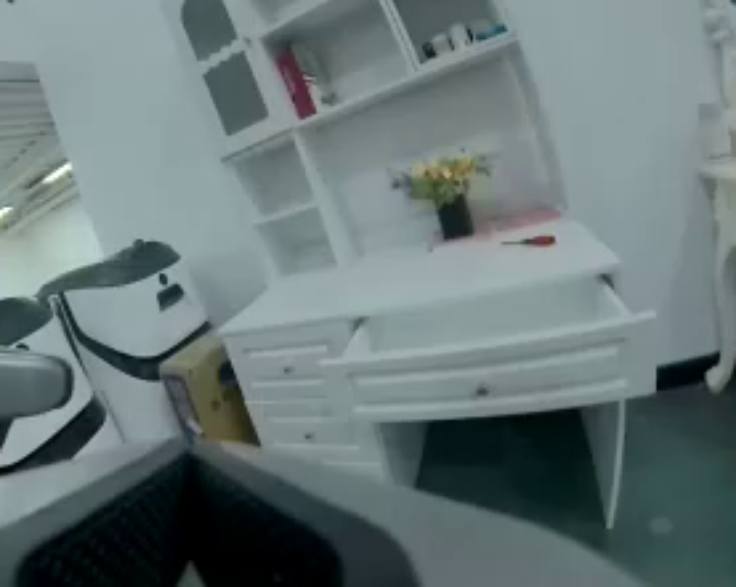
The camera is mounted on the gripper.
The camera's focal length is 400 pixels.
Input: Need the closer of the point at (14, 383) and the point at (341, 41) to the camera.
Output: point at (14, 383)
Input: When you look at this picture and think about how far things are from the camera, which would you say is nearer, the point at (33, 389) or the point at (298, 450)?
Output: point at (33, 389)
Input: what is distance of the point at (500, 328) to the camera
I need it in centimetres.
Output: 98.6
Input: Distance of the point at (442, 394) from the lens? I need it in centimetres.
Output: 78.4
